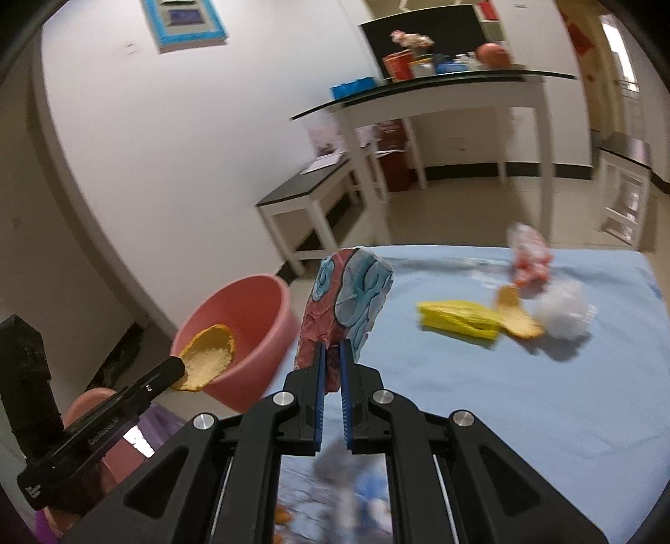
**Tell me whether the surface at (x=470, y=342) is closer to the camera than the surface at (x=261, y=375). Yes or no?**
Yes.

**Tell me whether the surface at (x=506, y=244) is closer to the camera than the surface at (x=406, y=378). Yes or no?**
No.

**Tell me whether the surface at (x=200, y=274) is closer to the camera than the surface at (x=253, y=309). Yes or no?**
No.

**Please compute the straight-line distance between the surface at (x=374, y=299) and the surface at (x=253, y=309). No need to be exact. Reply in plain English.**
Just about 37cm.

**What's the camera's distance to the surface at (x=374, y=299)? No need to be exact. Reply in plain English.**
Looks like 13cm.

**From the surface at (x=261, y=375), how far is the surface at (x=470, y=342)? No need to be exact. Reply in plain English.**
24cm

